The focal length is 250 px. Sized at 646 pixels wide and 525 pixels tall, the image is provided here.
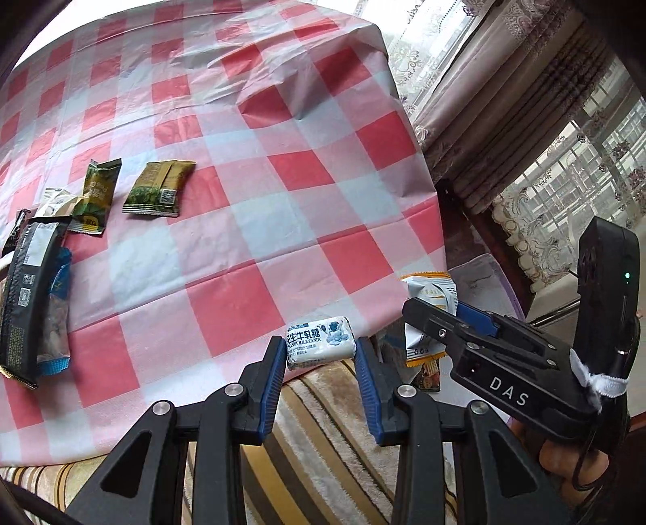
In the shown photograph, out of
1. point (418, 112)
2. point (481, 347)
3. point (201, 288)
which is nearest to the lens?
point (481, 347)

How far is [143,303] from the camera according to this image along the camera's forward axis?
5.64 inches

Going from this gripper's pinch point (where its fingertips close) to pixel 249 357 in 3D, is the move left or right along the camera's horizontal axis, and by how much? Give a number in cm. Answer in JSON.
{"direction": "left", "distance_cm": 4.6}

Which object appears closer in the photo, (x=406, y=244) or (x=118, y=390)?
(x=118, y=390)

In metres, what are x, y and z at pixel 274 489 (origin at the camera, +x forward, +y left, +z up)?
(0.084, 0.021, -0.098)

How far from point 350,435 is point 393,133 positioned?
284mm

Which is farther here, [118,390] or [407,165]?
[407,165]

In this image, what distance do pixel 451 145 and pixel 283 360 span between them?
1137mm

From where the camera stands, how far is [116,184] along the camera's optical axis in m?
0.17

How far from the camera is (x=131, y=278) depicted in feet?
0.48

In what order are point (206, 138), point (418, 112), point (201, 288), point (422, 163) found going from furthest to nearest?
point (418, 112), point (422, 163), point (206, 138), point (201, 288)

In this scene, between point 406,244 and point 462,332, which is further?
point 406,244

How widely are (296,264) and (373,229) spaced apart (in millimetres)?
90

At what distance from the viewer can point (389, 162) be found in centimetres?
25.2

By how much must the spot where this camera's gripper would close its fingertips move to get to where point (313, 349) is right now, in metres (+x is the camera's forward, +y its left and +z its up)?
(-0.017, 0.002, 0.002)

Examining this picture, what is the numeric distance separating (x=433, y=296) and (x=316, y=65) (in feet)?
0.94

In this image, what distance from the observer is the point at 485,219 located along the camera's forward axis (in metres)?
1.46

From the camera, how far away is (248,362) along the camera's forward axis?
0.502ft

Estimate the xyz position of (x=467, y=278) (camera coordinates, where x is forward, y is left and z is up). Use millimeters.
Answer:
(412, -281, 2)

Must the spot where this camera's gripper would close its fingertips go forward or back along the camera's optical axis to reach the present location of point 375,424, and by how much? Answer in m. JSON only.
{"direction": "back", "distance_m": 0.060}

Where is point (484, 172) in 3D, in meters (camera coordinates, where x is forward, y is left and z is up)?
(1.182, -1.022, 0.659)

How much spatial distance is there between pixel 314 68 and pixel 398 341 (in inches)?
14.68

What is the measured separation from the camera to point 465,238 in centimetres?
149.6

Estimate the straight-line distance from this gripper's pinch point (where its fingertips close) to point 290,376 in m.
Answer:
0.04

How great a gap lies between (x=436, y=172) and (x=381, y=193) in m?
1.01

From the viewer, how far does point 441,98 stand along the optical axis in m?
0.72

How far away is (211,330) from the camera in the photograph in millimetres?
154
